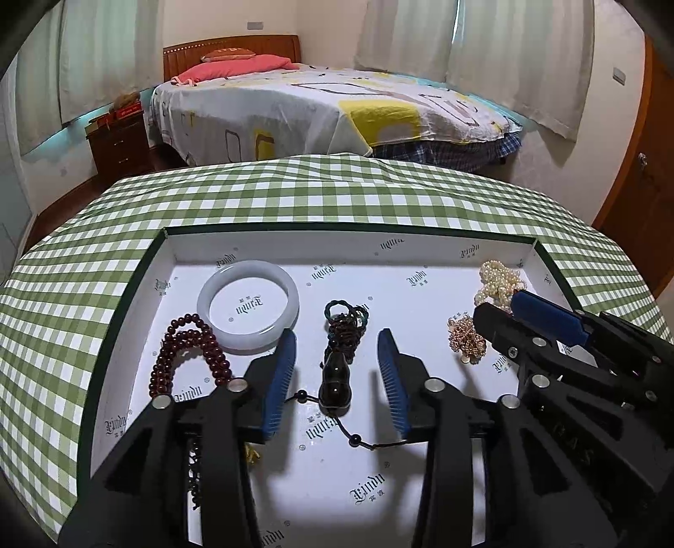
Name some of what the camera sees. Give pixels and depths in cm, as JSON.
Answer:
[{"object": "counter", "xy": [295, 194], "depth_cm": 25.7}, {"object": "tray", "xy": [290, 244], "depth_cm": 18.3}]

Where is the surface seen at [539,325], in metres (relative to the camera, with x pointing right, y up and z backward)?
(0.119, -0.031, -0.116)

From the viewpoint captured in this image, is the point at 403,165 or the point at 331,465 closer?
the point at 331,465

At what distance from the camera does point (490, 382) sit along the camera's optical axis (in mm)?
134

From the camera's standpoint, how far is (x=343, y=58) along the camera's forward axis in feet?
5.515

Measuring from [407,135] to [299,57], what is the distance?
2456 mm

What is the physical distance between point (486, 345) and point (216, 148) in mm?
872

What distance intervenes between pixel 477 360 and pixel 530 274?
122 mm

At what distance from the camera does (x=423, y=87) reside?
1.107m

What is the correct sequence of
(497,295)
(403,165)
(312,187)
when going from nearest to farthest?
(497,295), (312,187), (403,165)

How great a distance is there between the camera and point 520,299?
13.1 centimetres

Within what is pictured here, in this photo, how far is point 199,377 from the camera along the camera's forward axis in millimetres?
126

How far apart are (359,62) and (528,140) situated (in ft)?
4.509

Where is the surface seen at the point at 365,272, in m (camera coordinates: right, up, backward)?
(0.021, 0.000, -0.192)

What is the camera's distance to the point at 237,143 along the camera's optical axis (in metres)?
0.602

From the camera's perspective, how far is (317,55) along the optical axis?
1824mm

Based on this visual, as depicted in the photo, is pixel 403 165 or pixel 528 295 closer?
pixel 528 295

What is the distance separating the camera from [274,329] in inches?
5.72
